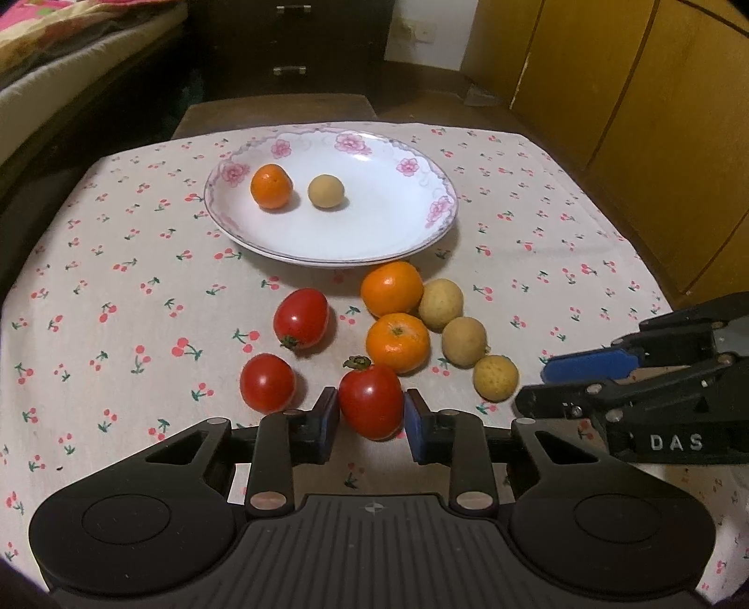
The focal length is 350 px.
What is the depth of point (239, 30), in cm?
66.4
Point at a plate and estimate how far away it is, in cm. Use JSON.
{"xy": [399, 206], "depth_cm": 27.4}
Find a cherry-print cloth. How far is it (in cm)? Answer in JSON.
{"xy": [136, 314], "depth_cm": 18.5}
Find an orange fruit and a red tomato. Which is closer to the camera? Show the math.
Orange fruit: pixel (399, 337), depth: about 18.2 cm
Red tomato: pixel (370, 394), depth: about 14.3 cm
Compare the depths: 14.3 < 18.2
Closer to the camera: red tomato
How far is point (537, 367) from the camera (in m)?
0.209
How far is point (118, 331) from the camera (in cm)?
17.6
